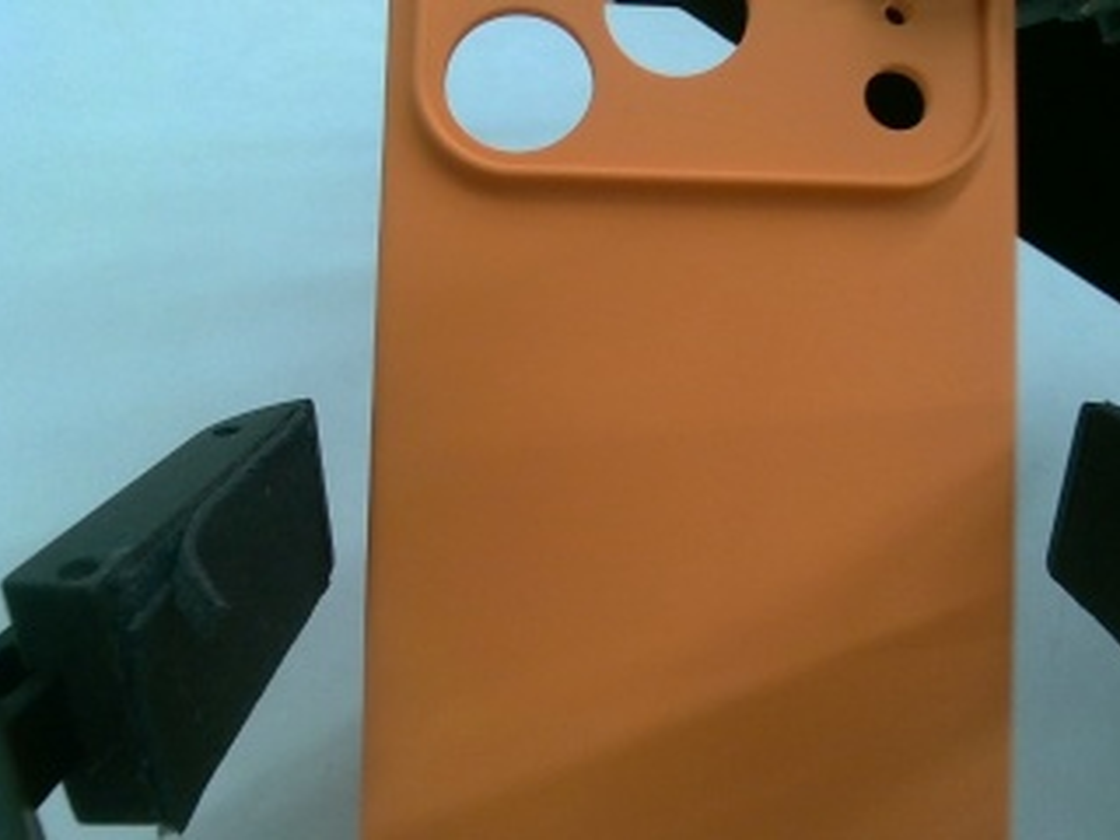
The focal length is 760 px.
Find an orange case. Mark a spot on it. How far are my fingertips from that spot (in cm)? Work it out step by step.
Where the fingertips would meet: at (677, 463), depth: about 11.2 cm
Orange case: at (687, 579), depth: about 7.3 cm
Ahead = object depth - fingertip depth = 7.3 - 11.2 = -3.9 cm
Right of the fingertips: about -0.3 cm
Down from the fingertips: about 0.9 cm
Straight-line distance = sqrt(ahead^2 + right^2 + down^2) = sqrt((-3.9)^2 + (-0.3)^2 + 0.9^2) = 4.0 cm
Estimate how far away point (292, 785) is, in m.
0.119
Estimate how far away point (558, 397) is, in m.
0.073
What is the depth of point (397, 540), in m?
0.072
